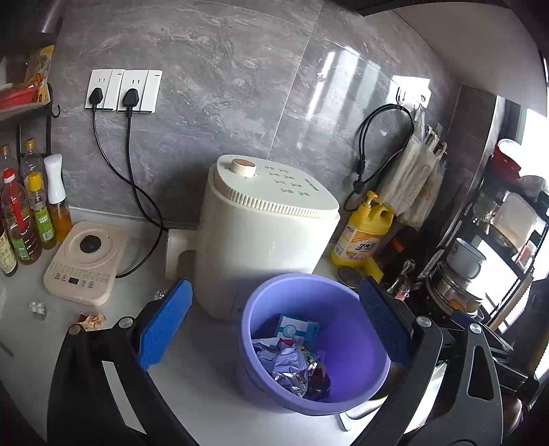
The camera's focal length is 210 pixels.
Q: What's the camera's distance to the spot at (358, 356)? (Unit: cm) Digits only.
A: 23.6
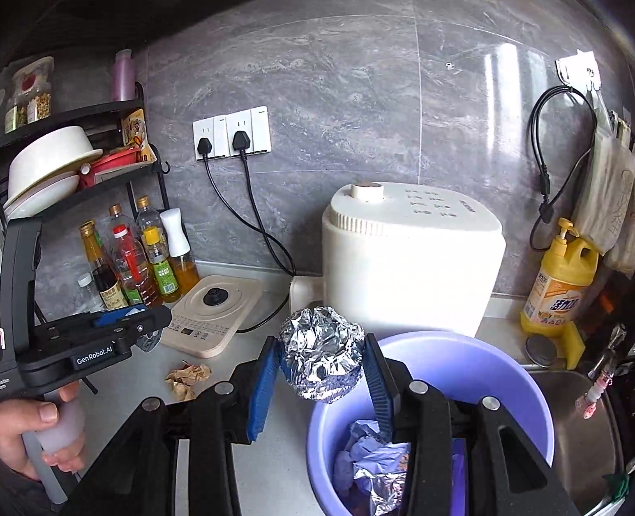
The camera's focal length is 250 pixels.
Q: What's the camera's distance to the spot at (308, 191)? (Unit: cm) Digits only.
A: 44.5
